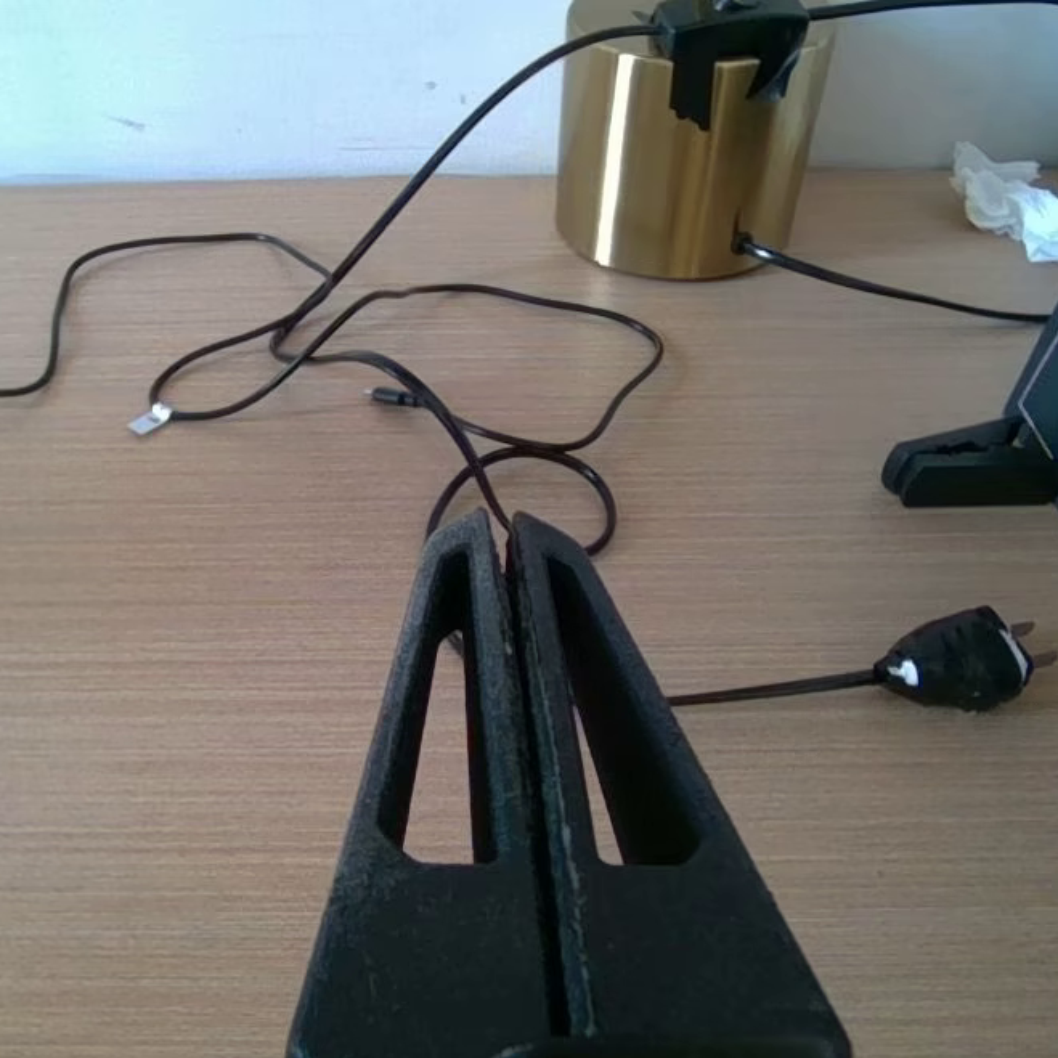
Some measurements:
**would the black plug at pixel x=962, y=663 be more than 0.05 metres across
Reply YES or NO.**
NO.

